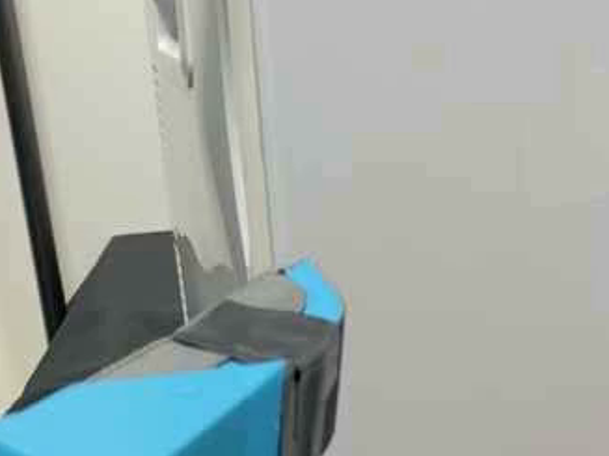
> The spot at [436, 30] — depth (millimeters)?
It's 201mm away.
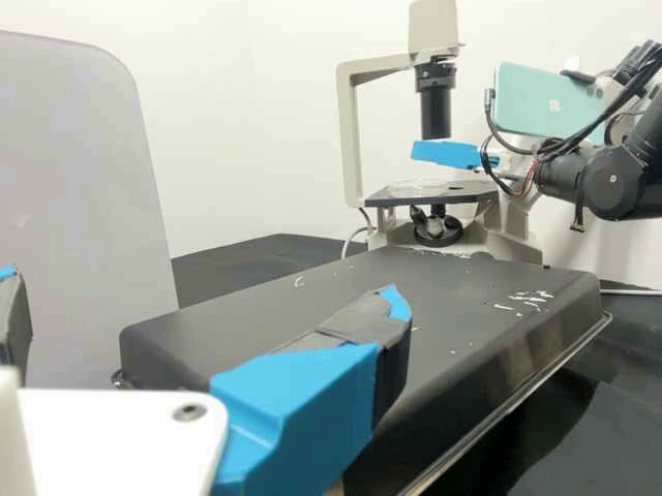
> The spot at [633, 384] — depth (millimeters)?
It's 429mm away.
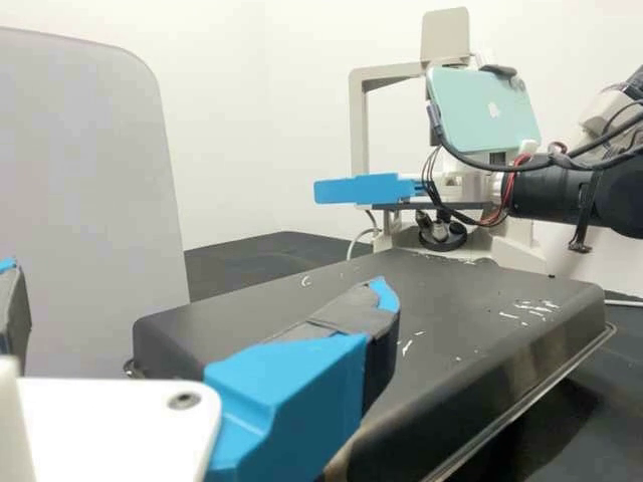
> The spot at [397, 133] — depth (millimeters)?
It's 1094mm away.
